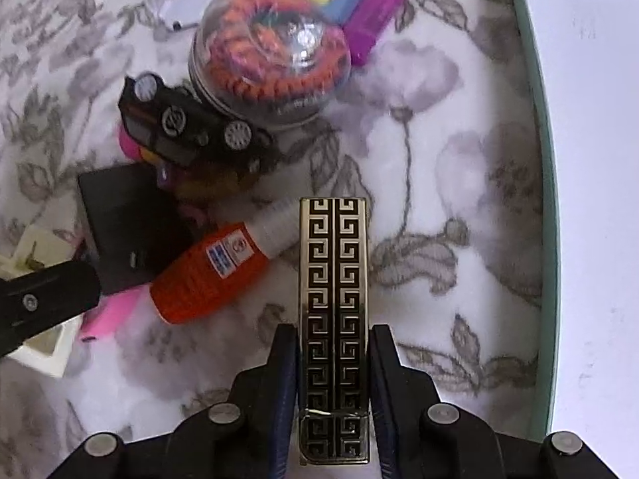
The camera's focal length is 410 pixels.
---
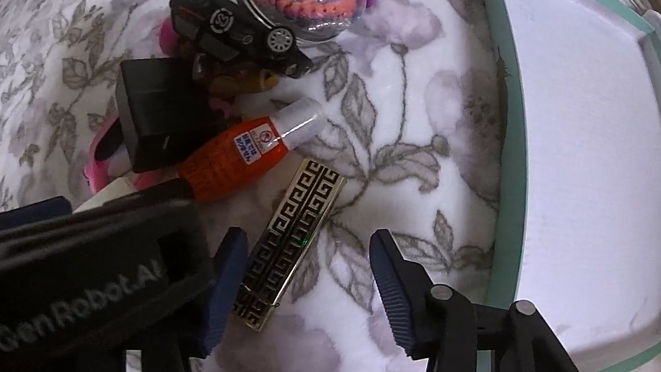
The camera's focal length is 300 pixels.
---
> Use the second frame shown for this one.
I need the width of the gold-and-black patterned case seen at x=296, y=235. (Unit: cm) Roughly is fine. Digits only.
2
